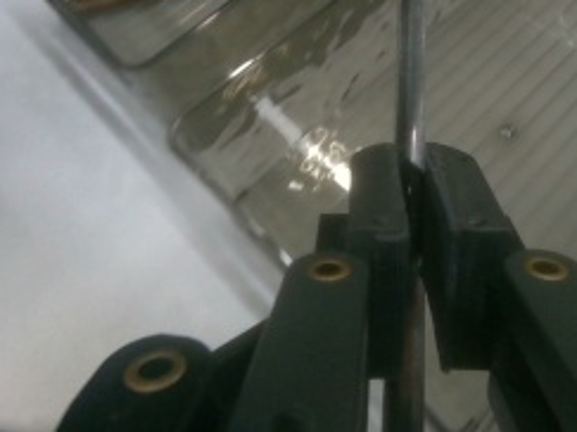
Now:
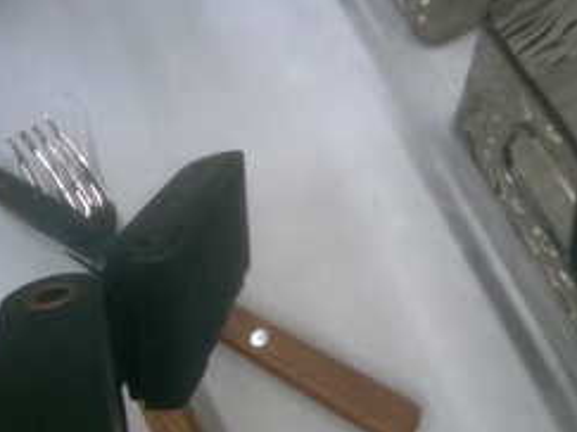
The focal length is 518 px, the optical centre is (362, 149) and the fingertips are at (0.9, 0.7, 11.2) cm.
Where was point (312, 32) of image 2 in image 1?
[96, 169]
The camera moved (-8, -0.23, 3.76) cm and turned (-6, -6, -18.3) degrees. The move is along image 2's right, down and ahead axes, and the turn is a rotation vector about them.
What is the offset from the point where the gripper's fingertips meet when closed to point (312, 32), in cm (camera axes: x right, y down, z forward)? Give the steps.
Match in image 1: (96, 169)
Lens distortion: small
With the camera's turn undone = (96, 169) rotated by (6, 6, 18.3) degrees = (174, 43)
Disparity in x = 174 - 312 = -138 px
Pixels from centre = 174 - 362 = -188 px
Depth = (focal length · move right - pixels from centre · move ahead) / disparity = (518 · (-8) - (-188) · 3.76) / (-138) = (-4144 - (-706.88)) / (-138) = -3437.12 / (-138) = 24.9 cm
Right of the camera = (x - centre x) · depth / focal length = (312 - 362) · 24.9 / 518 = -2.4 cm
Down from the camera = (y - centre y) · depth / focal length = (32 - 149) · 24.9 / 518 = -5.6 cm
From the fingertips = (right, down, depth) - fingertips = (-2.4, -5.6, 24.9) - (0.9, 0.7, 11.2) = (-3.3, -6.3, 13.7) cm
Would the fingertips close on that exact spot? no
